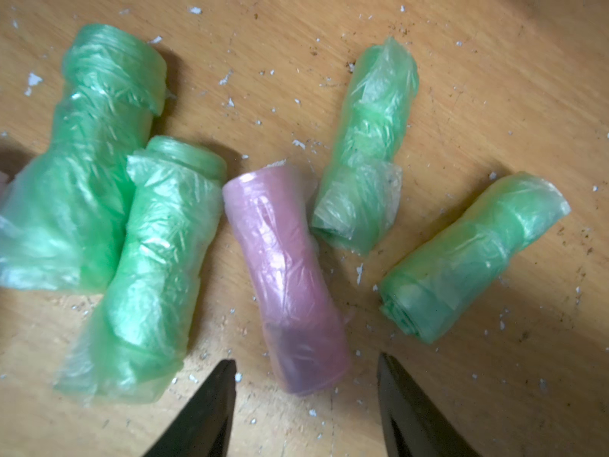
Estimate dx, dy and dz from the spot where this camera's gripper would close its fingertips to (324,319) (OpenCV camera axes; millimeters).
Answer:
(10, -10, 26)

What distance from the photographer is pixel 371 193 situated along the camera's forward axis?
0.125 meters

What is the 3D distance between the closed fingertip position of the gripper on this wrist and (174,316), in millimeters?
63

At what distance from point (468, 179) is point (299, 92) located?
126 mm

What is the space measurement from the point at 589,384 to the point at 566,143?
0.528ft

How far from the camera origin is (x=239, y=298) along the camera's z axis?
0.146m

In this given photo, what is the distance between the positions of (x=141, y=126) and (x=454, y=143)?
19.2cm

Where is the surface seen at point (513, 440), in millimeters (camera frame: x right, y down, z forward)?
(135, 128, 168)

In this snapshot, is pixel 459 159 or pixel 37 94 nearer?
pixel 37 94

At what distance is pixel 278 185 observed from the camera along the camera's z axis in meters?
0.120

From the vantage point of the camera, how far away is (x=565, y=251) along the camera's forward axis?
0.186m

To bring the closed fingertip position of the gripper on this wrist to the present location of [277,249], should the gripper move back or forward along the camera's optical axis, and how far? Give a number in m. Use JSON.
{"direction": "forward", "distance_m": 0.022}

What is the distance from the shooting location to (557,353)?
0.178 metres

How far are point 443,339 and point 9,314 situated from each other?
0.242m

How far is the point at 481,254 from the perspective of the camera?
13.7cm

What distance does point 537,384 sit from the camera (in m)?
0.174

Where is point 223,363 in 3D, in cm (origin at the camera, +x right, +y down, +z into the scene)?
(-2.9, 4.5, 9.1)

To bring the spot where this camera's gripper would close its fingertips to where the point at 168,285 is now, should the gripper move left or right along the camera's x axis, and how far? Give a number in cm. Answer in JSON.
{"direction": "left", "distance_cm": 6.0}

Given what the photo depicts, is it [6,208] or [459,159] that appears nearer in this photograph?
[6,208]

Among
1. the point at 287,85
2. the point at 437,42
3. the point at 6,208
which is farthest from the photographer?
the point at 437,42

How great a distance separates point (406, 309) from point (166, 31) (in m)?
0.202

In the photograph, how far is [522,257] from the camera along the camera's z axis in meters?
0.180

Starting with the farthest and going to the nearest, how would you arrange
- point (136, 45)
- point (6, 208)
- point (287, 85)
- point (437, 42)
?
point (437, 42) → point (287, 85) → point (136, 45) → point (6, 208)

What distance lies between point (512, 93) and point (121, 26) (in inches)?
10.36

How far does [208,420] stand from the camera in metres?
0.074

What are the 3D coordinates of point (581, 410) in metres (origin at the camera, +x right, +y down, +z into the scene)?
(0.188, 0.116, 0.178)

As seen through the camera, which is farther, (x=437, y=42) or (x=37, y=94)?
(x=437, y=42)
